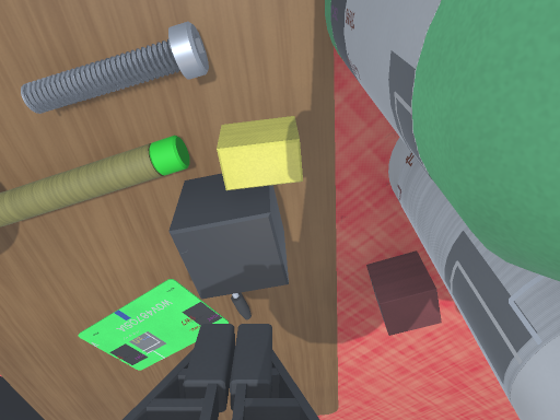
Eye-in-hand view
The segment joining the spot at pixel (377, 382) and the bolt located at (120, 71) has a length of 285 mm.
The card located at (152, 325) has a depth from the camera of 239 mm.
Going straight from the block located at (230, 237) to the plug located at (241, 305) covers 89 mm.
When the block located at (230, 237) and the plug located at (241, 305) are compared by distance to the camera, the closer is the block.
The camera is separated from the marker located at (94, 179) by 159 mm.
The depth of the spot at pixel (15, 28) is 138 mm.
Judging by eye, the bolt located at (120, 71) is 135 mm from the camera.
How much farther the spot at pixel (79, 183) is than the bottle located at (470, 107) from the camera: 117 mm.
